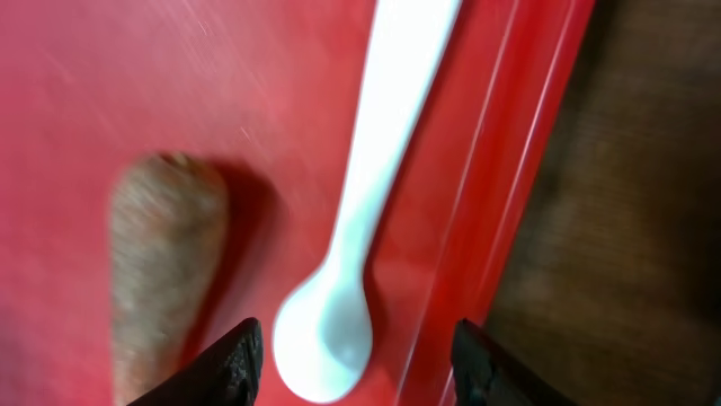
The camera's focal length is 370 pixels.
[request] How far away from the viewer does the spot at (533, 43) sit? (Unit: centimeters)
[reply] 9.6 cm
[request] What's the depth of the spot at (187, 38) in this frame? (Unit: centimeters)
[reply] 11.9 cm
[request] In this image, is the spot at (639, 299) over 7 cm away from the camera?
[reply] yes
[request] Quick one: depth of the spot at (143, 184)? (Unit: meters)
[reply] 0.100 m
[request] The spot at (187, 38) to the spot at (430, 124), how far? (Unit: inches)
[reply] 3.3 in
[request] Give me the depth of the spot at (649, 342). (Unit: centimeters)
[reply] 10.5 cm
